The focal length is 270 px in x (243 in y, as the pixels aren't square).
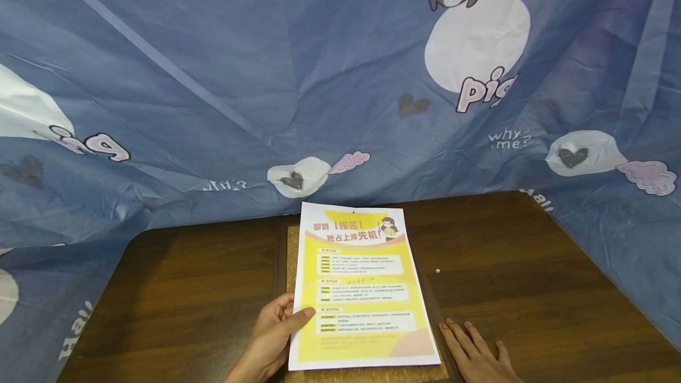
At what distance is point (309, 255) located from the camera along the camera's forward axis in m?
0.465

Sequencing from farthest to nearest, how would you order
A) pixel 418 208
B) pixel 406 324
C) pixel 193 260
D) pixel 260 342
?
pixel 418 208
pixel 193 260
pixel 406 324
pixel 260 342

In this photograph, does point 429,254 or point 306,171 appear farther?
point 429,254

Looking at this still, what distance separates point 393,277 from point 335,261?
105 mm

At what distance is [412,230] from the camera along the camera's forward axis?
630 mm

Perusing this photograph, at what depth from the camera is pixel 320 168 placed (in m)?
0.491

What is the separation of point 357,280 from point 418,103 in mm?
352

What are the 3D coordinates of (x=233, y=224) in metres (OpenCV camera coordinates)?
(-0.266, 0.088, 0.648)

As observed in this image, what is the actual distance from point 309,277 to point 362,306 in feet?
0.324

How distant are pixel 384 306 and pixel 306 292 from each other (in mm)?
128

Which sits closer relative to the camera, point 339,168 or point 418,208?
point 339,168

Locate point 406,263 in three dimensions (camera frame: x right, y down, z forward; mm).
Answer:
(114, 141, 478)

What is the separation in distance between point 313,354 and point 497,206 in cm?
58.7

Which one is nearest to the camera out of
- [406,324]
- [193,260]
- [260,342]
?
[260,342]

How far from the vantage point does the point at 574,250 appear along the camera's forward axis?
0.587 meters

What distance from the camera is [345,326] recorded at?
0.403m

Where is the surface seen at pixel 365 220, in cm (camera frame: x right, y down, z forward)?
(4.4, 6.2, 53.6)

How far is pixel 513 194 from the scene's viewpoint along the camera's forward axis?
0.723 m

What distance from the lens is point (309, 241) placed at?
481 mm

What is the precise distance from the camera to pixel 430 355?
37.6cm

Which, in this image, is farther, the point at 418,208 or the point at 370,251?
the point at 418,208

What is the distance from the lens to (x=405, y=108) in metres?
0.465

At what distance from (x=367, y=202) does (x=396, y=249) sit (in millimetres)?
178
